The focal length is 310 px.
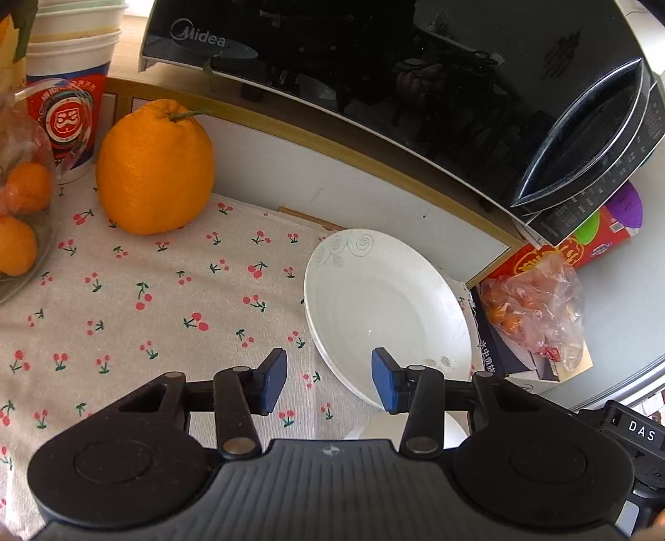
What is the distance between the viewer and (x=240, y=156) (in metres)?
0.251

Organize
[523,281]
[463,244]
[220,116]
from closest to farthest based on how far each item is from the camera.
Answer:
[220,116]
[463,244]
[523,281]

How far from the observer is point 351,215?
314 millimetres

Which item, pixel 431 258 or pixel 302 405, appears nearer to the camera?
pixel 302 405

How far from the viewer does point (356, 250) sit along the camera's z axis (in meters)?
0.280

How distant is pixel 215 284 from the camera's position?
211mm

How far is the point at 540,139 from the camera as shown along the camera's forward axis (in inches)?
7.90

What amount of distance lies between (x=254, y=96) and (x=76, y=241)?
18.8 cm

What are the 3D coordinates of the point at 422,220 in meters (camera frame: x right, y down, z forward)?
(0.103, -0.067, 0.325)

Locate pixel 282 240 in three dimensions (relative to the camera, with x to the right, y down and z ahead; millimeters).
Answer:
(-41, -36, 266)

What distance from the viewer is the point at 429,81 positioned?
6.65 inches

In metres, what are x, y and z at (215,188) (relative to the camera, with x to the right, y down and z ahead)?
(-0.108, -0.089, 0.271)

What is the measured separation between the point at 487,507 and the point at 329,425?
6.56 inches

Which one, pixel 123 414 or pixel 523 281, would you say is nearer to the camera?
pixel 123 414

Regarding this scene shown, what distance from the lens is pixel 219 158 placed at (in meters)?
0.249

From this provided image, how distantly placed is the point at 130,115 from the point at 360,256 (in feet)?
0.739

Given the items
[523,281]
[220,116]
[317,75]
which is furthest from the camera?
[523,281]

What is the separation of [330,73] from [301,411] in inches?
8.62

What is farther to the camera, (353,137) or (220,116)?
(353,137)

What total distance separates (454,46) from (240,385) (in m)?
0.222

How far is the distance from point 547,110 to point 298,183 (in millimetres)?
238

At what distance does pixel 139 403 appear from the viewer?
0.073 m

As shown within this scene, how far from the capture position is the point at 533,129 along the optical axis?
0.634ft
